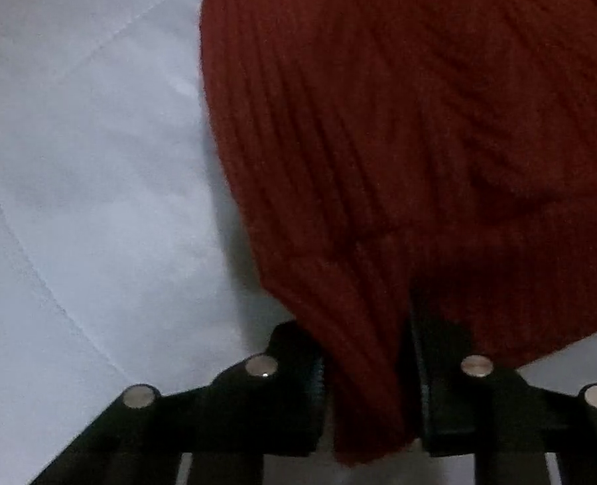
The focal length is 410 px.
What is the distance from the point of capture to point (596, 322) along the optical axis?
11.6 cm

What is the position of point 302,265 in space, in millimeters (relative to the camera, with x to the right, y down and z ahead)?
(1, 7, 120)

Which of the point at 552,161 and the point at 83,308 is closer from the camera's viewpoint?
the point at 552,161

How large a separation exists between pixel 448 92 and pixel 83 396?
19.1 centimetres

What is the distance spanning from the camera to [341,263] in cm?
12.1

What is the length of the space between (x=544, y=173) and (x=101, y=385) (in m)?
0.186

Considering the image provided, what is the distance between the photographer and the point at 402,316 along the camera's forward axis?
0.107 m

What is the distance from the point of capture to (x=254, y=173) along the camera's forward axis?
138 mm

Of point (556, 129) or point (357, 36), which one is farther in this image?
point (357, 36)

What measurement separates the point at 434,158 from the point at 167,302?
0.365 feet

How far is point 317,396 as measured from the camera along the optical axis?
0.080 metres

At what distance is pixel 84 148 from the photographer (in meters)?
0.177

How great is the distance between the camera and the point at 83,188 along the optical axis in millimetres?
169

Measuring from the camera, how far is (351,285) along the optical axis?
112 millimetres

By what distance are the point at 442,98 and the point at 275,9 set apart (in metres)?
0.092

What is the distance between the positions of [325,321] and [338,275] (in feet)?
0.061

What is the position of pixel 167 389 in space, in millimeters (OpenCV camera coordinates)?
(-50, 55, 139)

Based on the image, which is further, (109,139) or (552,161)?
(109,139)

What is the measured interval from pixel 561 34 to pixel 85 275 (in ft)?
0.814

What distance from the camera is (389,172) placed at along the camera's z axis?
13.2 centimetres

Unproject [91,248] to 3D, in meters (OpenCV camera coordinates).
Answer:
(-0.089, 0.005, 0.160)
